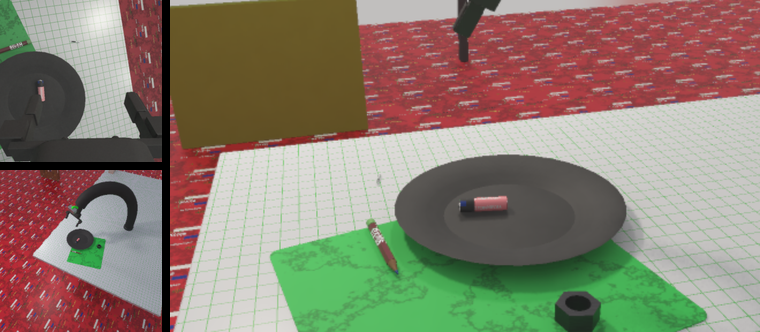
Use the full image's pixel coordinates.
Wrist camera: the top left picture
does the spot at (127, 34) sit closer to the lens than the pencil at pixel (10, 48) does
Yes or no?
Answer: no
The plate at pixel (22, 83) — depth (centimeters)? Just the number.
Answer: 32.6
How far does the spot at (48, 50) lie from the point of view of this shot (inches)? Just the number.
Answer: 13.5
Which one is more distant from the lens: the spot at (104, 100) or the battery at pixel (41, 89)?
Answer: spot at (104, 100)
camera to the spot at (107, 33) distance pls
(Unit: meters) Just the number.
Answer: 0.384
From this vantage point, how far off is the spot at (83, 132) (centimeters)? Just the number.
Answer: 39.0
